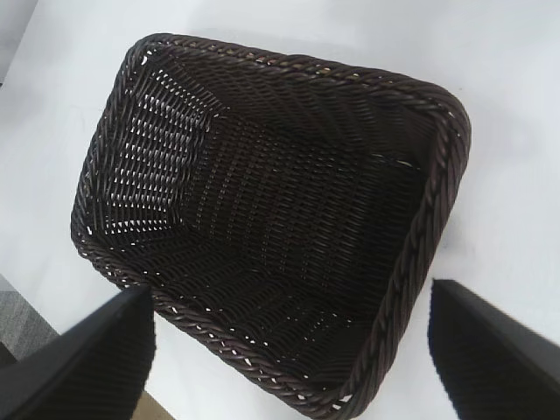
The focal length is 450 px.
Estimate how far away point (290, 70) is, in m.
0.28
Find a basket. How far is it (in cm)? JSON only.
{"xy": [411, 262], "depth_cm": 21.3}
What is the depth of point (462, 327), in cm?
10.2
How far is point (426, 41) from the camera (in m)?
0.36
